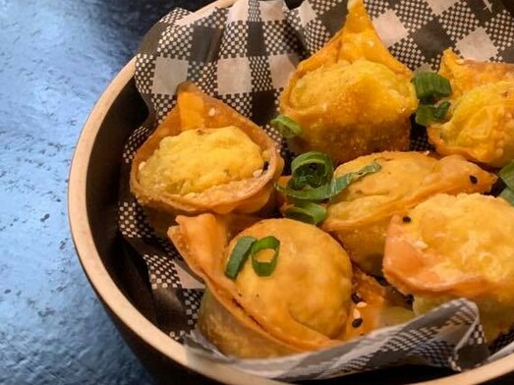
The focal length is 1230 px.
**Taking depth into account, what's the distance between the crispy dumpling seen at (272, 297) and the sliced green onion seen at (327, 187)? Roughly is fine. Tell me briefly.**
2 inches

**Is the crispy dumpling seen at (272, 297) more than 6 inches wide, edge to edge? (Y/N)**
N

**Camera-to-crispy dumpling seen at (272, 297) range? Roughly is fine. Tell me briefly.**
That's 15 inches.

**So how far away from us is the green onion garnish seen at (314, 180) in this picture? Roughly is fine. Tell me briefly.**
Its depth is about 17 inches.

